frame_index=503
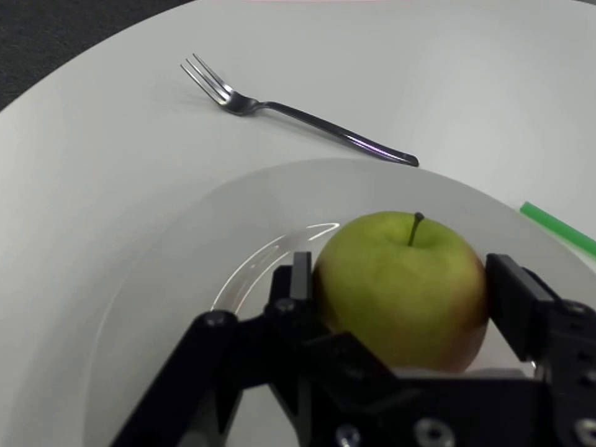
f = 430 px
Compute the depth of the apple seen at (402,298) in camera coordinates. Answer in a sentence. The depth of the apple seen at (402,298) is 136 mm.
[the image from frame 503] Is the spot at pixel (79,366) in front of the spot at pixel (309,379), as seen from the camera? No.
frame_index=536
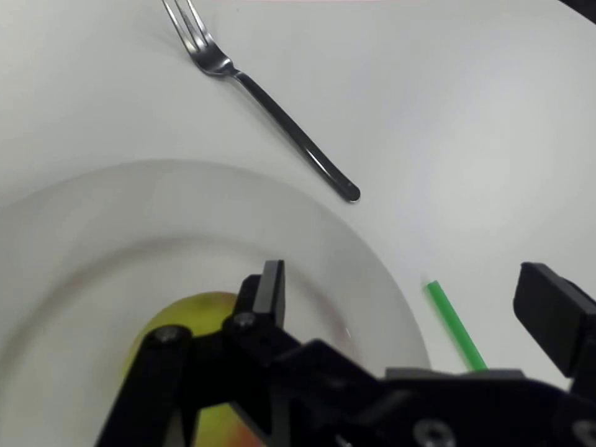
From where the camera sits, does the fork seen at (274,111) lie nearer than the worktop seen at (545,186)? Yes.
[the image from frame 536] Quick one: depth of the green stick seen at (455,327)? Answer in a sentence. Seen from the camera, the green stick seen at (455,327) lies at a depth of 289 mm.
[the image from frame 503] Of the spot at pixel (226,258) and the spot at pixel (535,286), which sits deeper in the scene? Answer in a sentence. Looking at the spot at pixel (226,258) and the spot at pixel (535,286), the one further back is the spot at pixel (226,258).
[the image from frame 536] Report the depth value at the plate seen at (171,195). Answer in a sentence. The depth of the plate seen at (171,195) is 231 mm.
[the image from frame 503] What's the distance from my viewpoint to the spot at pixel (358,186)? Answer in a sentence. The camera is separated from the spot at pixel (358,186) by 252 mm.
